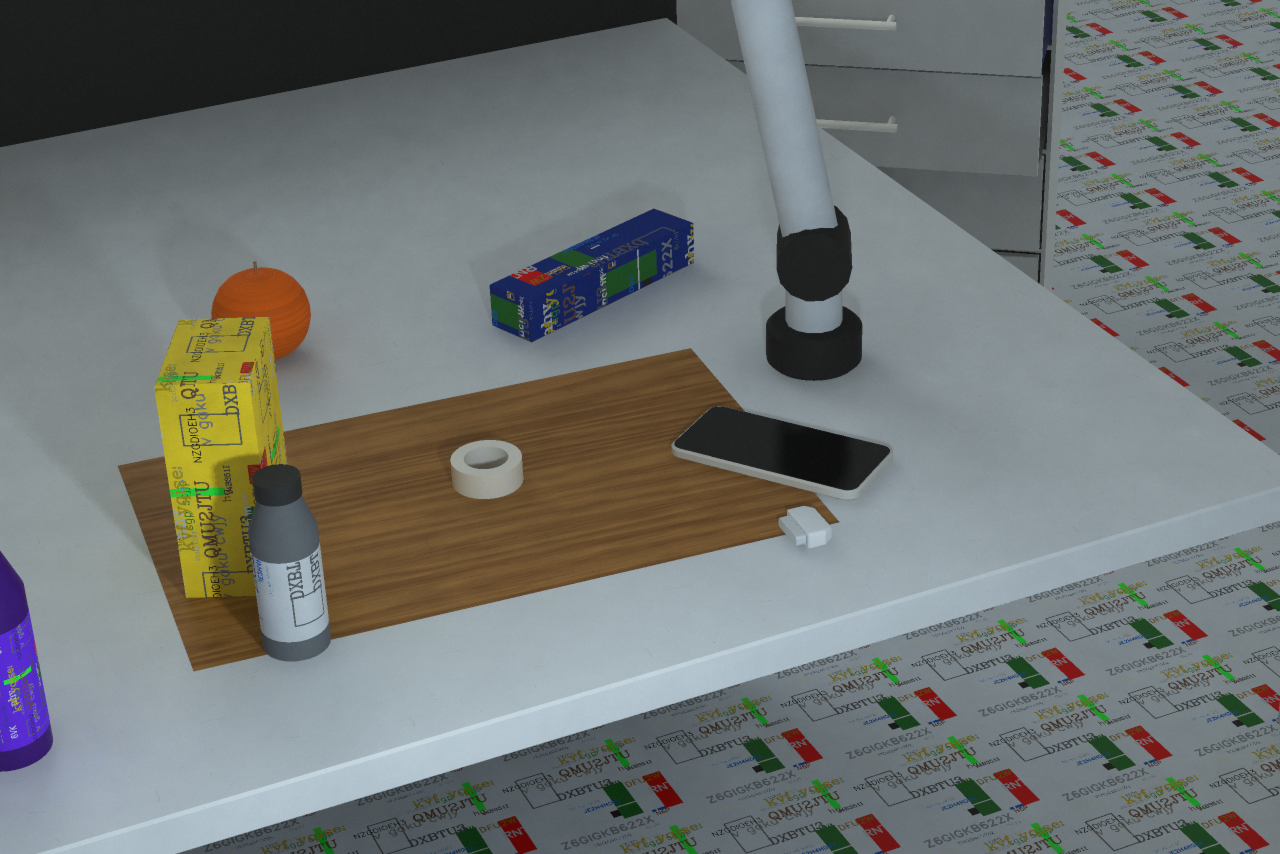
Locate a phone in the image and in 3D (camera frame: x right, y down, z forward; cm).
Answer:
[783,452], at (10.3, 1.8, 176.9)

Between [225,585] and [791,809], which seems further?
[791,809]

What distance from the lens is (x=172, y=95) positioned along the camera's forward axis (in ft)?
7.84

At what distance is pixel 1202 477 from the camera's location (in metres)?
1.74

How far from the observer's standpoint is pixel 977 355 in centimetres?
190.6

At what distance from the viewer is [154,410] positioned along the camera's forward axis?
6.152 ft

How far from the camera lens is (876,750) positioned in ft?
9.31

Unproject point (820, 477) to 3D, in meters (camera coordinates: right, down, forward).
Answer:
(0.128, 0.036, 1.737)

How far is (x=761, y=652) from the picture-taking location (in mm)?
1583

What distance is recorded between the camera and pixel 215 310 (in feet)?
6.27

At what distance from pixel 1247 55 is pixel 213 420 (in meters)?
3.49

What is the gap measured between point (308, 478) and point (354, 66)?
78.9cm

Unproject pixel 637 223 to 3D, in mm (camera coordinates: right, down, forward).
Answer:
(-2, -170, 2049)

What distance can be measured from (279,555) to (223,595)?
0.405 feet

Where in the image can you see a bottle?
(287, 567)

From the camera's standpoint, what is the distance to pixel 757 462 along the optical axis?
175.8cm

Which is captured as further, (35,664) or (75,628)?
(75,628)

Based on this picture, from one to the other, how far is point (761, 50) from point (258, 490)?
507mm

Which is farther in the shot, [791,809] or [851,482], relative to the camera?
[791,809]
